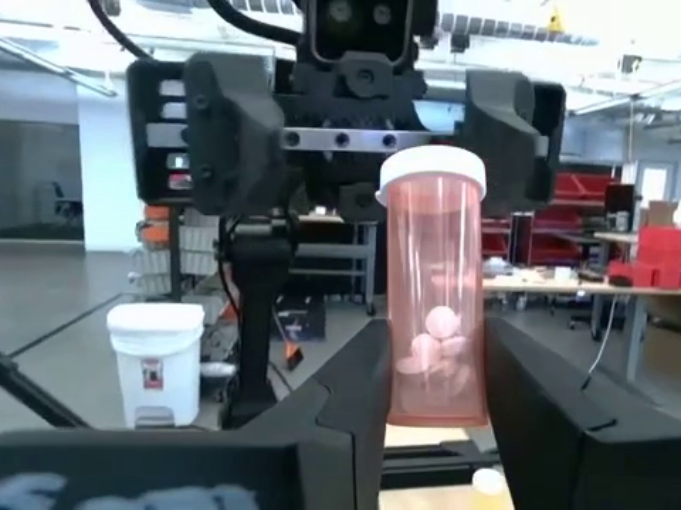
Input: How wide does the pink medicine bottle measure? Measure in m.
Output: 0.021
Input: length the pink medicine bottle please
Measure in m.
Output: 0.061
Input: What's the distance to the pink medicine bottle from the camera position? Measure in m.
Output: 0.098
